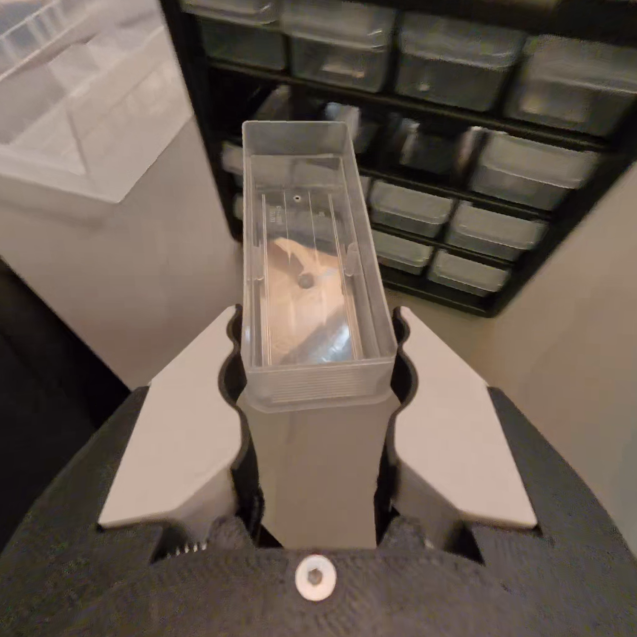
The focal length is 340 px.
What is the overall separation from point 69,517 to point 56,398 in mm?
282

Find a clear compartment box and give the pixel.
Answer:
(44, 108)

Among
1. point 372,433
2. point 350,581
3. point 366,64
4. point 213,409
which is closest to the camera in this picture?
point 350,581

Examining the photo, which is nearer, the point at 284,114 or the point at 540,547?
the point at 540,547

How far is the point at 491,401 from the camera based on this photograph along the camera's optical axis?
0.09 meters

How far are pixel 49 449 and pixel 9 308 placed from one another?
152mm

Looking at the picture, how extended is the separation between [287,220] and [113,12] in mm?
545

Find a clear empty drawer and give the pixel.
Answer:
[305, 241]

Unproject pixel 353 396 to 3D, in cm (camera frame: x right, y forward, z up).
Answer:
(1.4, 13.5, -3.2)

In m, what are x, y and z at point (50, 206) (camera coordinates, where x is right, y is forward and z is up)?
(-0.293, 0.389, 0.120)

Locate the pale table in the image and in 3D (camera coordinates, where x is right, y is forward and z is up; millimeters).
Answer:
(575, 374), at (216, 284, -48)

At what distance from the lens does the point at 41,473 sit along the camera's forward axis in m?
0.25

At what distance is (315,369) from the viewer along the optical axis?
0.12 meters

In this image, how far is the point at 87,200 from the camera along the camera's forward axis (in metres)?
0.39

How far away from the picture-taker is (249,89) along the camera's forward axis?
272 millimetres

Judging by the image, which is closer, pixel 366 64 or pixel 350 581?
pixel 350 581

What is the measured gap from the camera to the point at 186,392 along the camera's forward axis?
0.285ft

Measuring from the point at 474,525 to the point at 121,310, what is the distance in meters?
0.34

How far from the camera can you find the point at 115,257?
1.153ft

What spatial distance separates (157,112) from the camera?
1.335 ft
